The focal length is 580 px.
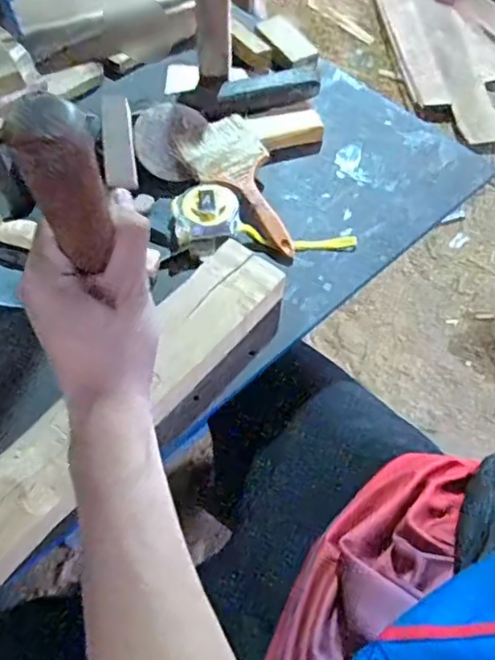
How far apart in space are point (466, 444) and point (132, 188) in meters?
0.963

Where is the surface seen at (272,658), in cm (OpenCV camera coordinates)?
(1.7, 23.4, 41.4)

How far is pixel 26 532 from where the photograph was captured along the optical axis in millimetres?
428

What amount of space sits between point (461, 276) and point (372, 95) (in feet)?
3.069

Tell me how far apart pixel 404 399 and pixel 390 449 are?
2.630ft

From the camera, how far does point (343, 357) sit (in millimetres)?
1386

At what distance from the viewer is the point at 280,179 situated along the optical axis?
2.159 feet

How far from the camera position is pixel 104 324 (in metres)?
0.307

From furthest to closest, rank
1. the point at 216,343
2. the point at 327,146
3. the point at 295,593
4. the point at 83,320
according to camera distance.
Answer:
1. the point at 327,146
2. the point at 216,343
3. the point at 295,593
4. the point at 83,320

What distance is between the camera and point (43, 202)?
594 mm

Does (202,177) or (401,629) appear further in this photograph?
(202,177)

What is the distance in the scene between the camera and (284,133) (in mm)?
675

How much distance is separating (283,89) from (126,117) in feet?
0.640

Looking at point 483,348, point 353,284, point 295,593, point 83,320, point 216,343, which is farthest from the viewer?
point 483,348

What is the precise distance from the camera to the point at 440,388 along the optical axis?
4.465ft

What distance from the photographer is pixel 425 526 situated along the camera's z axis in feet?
1.430

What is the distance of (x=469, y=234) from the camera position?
5.383 ft

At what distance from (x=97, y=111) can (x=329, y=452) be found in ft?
1.435

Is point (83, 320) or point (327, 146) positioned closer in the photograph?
point (83, 320)

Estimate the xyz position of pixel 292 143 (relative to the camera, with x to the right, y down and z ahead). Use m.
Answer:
(0.053, -0.219, 0.676)

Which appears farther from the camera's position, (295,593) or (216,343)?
(216,343)

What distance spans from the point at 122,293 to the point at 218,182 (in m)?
0.339

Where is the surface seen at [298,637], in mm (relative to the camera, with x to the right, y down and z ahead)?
(36, 217, 410)
